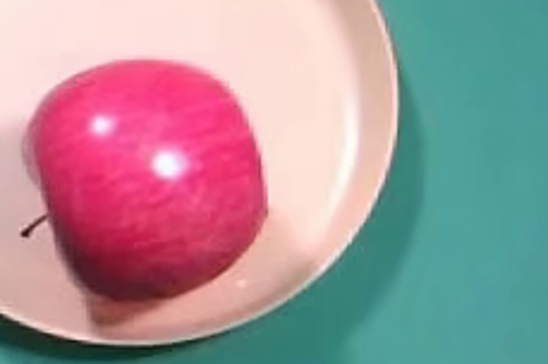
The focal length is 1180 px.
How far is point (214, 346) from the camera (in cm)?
37.7
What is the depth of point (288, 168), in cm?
39.8
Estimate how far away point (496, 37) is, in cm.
41.3
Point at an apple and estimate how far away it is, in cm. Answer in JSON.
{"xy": [147, 178], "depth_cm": 34.6}
